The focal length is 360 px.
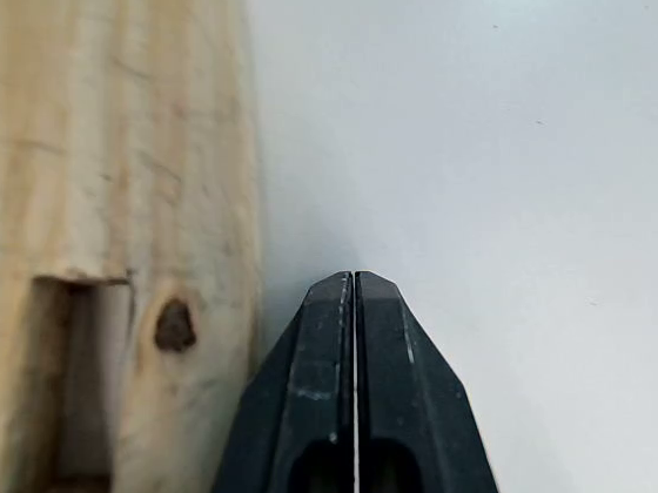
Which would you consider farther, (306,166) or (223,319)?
(306,166)

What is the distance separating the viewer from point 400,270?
9.8 cm

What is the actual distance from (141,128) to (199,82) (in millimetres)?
19

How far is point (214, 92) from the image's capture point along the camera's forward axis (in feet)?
0.296

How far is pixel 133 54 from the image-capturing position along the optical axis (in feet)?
0.270

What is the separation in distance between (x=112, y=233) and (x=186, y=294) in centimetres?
1.7

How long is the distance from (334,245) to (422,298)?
0.028 meters

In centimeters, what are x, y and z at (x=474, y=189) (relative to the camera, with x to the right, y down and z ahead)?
(4.4, -1.7, 10.7)

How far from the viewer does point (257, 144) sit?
10.0 cm

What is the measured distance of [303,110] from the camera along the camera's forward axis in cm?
10.8

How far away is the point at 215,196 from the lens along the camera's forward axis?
8.2 cm

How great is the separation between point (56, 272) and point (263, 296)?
0.130ft

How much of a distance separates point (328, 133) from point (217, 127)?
3.3cm

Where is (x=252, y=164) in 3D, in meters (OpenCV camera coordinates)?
(-0.020, -0.021, 0.094)

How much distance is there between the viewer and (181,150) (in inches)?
3.16

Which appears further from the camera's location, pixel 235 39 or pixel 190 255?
pixel 235 39

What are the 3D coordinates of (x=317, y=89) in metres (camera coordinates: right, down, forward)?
(-0.003, -0.046, 0.110)

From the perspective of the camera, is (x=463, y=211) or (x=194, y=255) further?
(x=463, y=211)

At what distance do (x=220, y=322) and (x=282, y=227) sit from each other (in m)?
0.033

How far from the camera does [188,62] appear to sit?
0.088 meters

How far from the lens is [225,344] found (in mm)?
73
